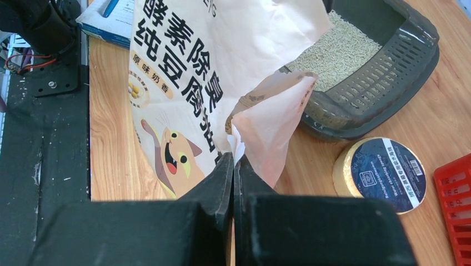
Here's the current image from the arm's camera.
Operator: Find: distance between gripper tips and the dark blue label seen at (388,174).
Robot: 10 inches
